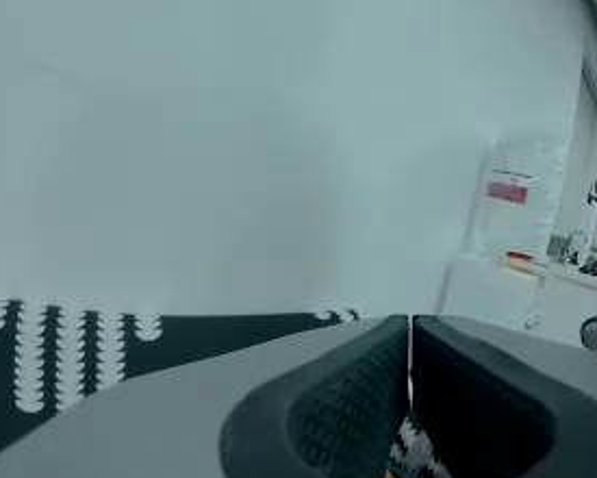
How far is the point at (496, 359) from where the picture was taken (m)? Approx. 0.077 m
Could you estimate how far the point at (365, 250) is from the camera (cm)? Approx. 90.7 cm
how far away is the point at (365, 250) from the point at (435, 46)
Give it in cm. Approx. 65.5 cm
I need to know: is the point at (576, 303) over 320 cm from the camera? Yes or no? No
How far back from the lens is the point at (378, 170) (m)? Approx. 0.849 m
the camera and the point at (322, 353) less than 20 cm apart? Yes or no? Yes
